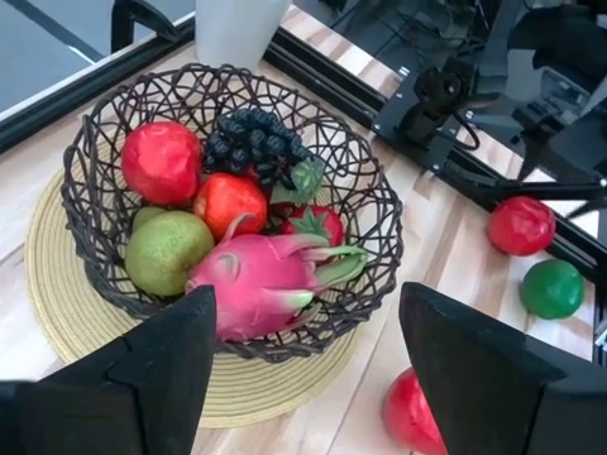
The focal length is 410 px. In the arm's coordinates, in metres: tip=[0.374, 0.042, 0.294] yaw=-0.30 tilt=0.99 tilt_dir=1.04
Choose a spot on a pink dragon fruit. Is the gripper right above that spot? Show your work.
Pink dragon fruit: pixel (256, 274)
Spot straight below the gripper: (167, 445)
Offset right in the picture ≈ 0.040 m
Offset up in the picture ≈ 0.109 m
Picture right, in the arm's axes = (cos(yaw), sin(yaw)) = (cos(-0.30), sin(-0.30)) = (0.955, -0.296)
Picture up, in the arm's axes = (-sin(yaw), cos(yaw)) = (0.296, 0.955)
Move = offset right · picture right + offset up · picture up = 0.040 · (0.955, -0.296) + 0.109 · (0.296, 0.955) = (0.070, 0.092) m
New position = tip + move = (0.374, 0.042) + (0.070, 0.092) = (0.444, 0.134) m
Distance to move = √(0.070² + 0.092²) = 0.116 m
Lined up (within 0.02 m)? 0.116 ≥ 0.02, so no
